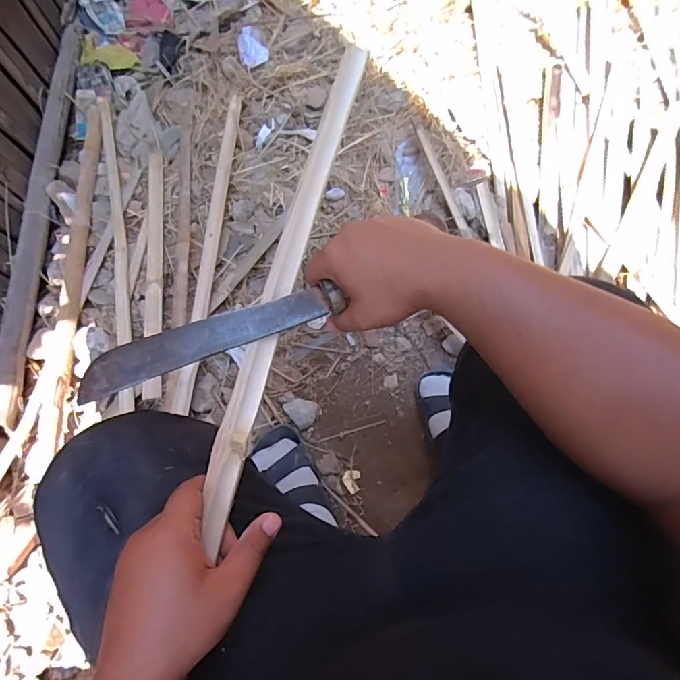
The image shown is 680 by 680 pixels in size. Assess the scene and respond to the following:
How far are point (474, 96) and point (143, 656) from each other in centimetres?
102.6

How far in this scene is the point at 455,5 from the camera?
1033mm

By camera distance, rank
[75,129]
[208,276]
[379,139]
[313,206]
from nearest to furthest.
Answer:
1. [313,206]
2. [208,276]
3. [379,139]
4. [75,129]

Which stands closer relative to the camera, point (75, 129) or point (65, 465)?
point (65, 465)

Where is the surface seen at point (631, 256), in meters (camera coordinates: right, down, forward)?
(0.501, -0.143, 0.790)

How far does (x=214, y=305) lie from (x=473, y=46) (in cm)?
76.9

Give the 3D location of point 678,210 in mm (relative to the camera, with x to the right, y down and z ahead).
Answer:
(621, -237, 845)

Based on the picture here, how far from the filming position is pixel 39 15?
1.030 m

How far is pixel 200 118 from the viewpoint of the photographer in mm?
986

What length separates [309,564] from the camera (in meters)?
0.381

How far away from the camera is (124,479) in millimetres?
369

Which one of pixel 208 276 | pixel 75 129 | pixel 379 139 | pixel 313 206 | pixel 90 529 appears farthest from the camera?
pixel 75 129

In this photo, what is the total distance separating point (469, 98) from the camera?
0.935 meters

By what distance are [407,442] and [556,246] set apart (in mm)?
431

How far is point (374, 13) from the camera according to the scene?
106.7 cm

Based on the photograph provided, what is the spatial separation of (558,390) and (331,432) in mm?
540

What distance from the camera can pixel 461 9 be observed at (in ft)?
3.347

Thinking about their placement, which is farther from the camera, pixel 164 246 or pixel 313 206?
pixel 164 246

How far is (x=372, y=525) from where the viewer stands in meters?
0.730

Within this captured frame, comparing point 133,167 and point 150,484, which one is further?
point 133,167

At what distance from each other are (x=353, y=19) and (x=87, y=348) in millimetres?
931

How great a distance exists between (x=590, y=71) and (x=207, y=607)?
3.598ft

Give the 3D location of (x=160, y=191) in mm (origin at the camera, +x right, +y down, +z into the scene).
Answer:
(-364, -300, 932)
